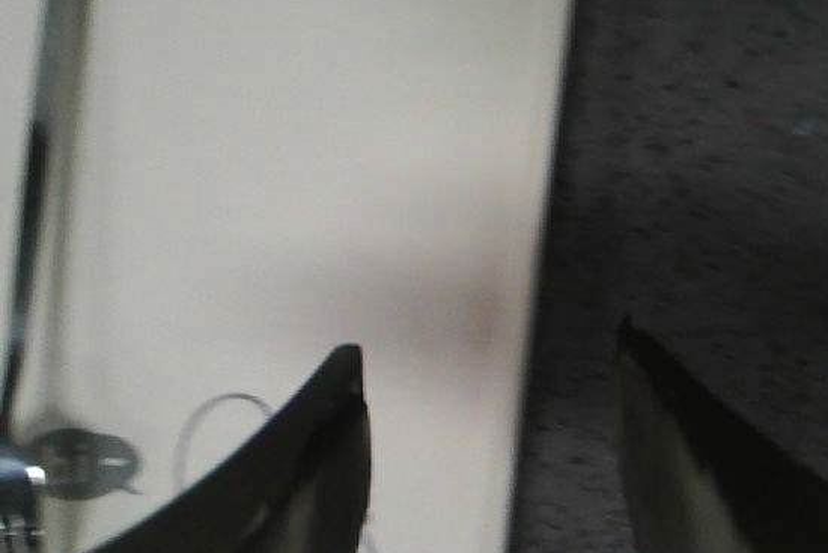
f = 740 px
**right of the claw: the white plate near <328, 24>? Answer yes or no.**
no

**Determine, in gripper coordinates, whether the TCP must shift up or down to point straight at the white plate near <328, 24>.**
It's up.

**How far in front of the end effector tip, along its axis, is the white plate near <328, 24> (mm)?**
100 mm ahead.

